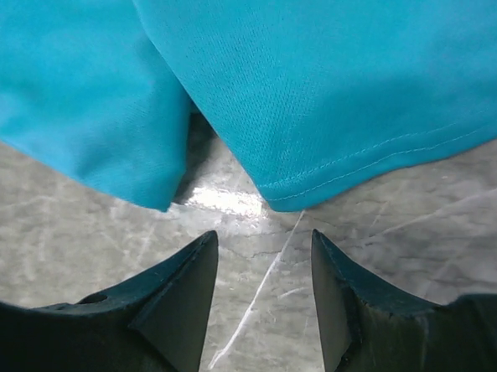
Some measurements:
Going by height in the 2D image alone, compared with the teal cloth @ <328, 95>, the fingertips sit lower.
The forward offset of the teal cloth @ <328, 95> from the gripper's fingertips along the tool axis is 39 millimetres.
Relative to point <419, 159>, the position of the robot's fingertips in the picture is lower.
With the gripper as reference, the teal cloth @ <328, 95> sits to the right.
